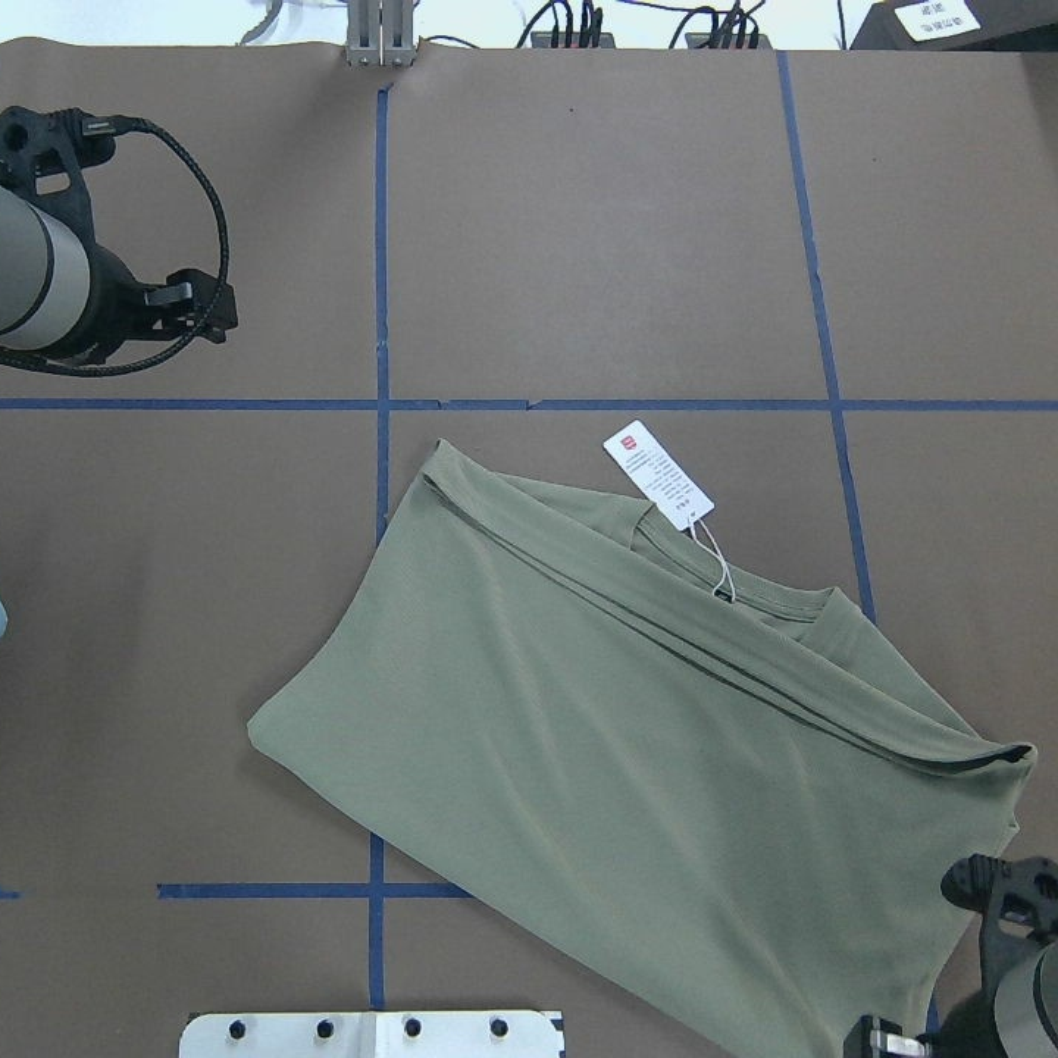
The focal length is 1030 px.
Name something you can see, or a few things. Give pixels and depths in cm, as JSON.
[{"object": "aluminium frame post", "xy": [379, 33], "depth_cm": 99.4}]
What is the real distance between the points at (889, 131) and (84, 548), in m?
0.867
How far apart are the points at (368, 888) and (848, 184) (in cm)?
78.2
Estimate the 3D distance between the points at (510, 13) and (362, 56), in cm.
27.6
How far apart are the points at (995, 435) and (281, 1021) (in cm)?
75.6
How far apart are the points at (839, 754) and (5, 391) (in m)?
0.751
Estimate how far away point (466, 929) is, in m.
0.746
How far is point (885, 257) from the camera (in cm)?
95.5
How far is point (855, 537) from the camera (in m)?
0.858
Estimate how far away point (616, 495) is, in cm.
86.2
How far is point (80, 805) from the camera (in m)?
0.776
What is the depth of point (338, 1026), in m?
0.709
